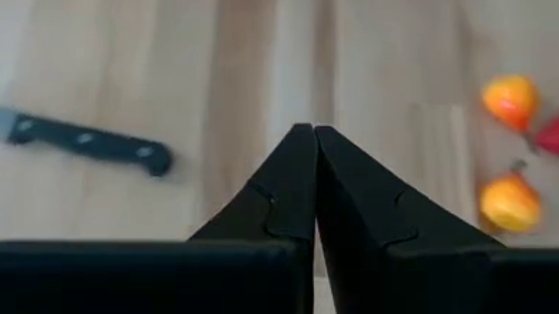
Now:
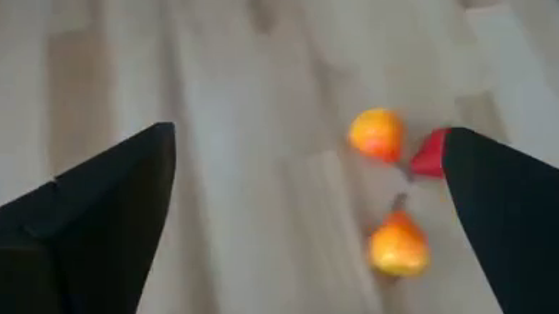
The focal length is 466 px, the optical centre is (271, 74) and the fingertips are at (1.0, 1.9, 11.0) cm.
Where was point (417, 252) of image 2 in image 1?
[529, 209]
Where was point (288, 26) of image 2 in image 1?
out of view
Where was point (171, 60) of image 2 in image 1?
out of view
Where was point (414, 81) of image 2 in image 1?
[556, 63]
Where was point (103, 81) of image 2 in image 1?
out of view
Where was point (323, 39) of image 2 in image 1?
[471, 5]
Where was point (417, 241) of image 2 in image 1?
[532, 200]
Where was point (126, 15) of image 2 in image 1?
out of view
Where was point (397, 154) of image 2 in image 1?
[526, 123]
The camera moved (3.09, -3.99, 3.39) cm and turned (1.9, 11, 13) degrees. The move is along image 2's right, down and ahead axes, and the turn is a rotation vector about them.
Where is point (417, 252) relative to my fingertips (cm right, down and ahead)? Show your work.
Same point in image 1: (529, 209)
Lens distortion: small
With the camera's turn undone = (529, 209) rotated by (-1.9, -11, -13) degrees = (447, 166)
Parallax in y = 166 − 252 = -86 px
Pixels from centre = 166 − 74 = 92 px
Depth = (focal length × move down − pixels from centre × move ahead) / parallax = (466 × (-3.99) − 92 × 3.39) / (-86) = (-1859.34 − 311.88) / (-86) = -2171.22 / (-86) = 25.2 cm
Right of the camera = (x − centre x) × depth / focal length = (417 − 271) × 25.2 / 466 = 7.9 cm
Down from the camera = (y − centre y) × depth / focal length = (252 − 74) × 25.2 / 466 = 9.6 cm
From the fingertips = (right, down, depth) − fingertips = (7.9, 9.6, 25.2) − (1.0, 1.9, 11.0) = (6.9, 7.7, 14.2) cm
Would the fingertips close on that exact spot? no
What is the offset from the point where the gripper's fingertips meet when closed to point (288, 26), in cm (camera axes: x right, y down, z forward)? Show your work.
Same point in image 1: out of view, so can't triangulate
Estimated depth ≈ 34.3 cm
Right of the camera = (x − centre x) × depth / focal length = (288 − 271) × 34.3 / 466 = 1.3 cm
Down from the camera = (y − centre y) × depth / focal length = (26 − 74) × 34.3 / 466 = -3.5 cm
From the fingertips = (right, down, depth) − fingertips = (1.3, -3.5, 34.3) − (1.0, 1.9, 11.0) = (0.3, -5.4, 23.3) cm
Would the fingertips close on that exact spot? no
